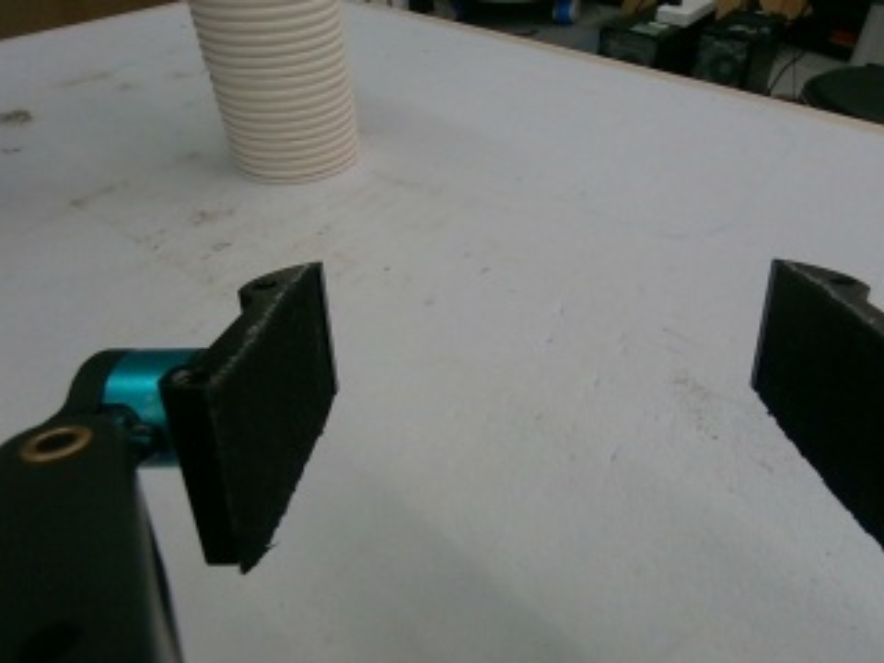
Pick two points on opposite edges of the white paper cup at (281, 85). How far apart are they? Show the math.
True size: about 6.8 cm
Edge pixels: (216, 95), (347, 76)
Apparent size = sqrt((347 - 216)^2 + (95 - 76)^2) = 132 px
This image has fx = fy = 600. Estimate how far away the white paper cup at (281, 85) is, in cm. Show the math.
Distance from the camera = focal length * true size / apparent size = 600 * 6.8 / 132 = 30.9 cm
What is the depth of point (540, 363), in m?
0.229
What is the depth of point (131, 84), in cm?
44.2
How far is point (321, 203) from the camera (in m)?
0.315
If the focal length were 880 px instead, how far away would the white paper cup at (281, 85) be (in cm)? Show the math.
Distance from the camera = focal length * true size / apparent size = 880 * 6.8 / 132 = 45.3 cm
